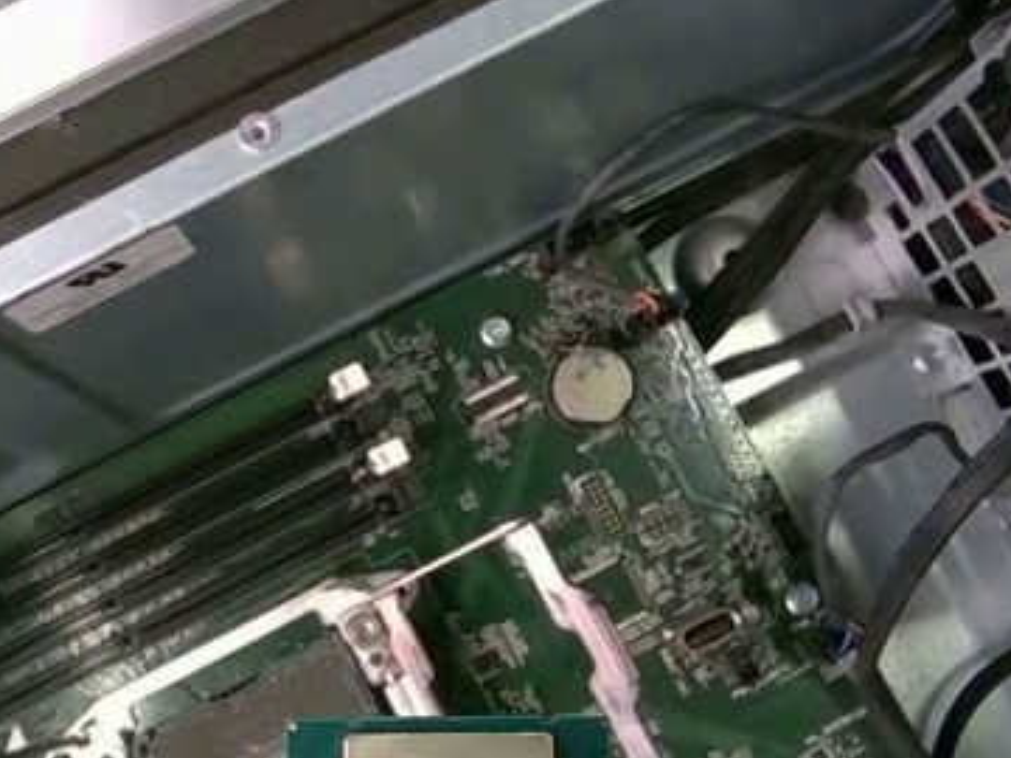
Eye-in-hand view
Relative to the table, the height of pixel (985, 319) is 3.1 cm.
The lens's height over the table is 29.6 cm.
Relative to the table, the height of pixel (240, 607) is 1.6 cm.
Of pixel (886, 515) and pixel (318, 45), pixel (886, 515) is lower.
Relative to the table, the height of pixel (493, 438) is 1.6 cm.
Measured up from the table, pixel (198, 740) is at 1.7 cm.
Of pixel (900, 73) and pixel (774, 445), pixel (900, 73) is higher.
